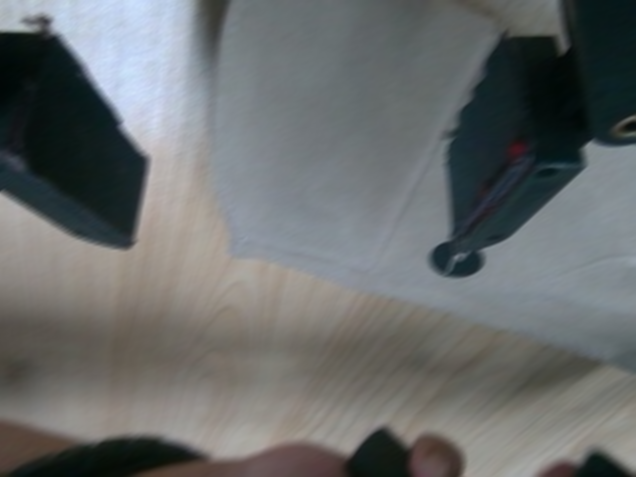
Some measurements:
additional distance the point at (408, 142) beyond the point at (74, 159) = 0.035 meters
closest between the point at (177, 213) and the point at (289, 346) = the point at (177, 213)
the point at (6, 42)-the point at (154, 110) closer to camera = the point at (6, 42)
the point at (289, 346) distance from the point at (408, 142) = 0.121 meters
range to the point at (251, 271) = 0.171 meters
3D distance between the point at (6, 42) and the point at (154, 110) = 0.061 meters
